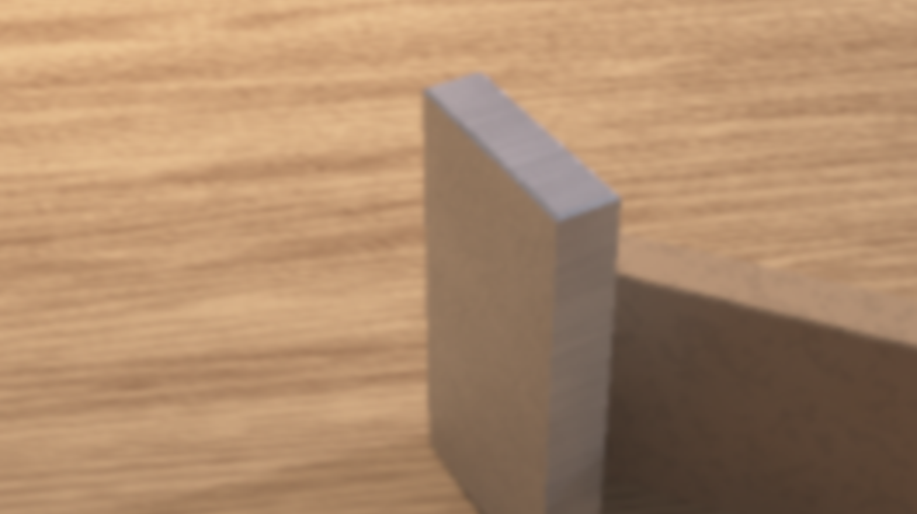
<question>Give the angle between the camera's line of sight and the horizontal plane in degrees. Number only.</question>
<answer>39</answer>
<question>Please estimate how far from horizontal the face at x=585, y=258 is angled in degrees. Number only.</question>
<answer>90</answer>
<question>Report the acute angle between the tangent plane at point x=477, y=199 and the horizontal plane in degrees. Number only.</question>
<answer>90</answer>
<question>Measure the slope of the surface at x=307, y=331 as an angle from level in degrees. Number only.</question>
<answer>0</answer>
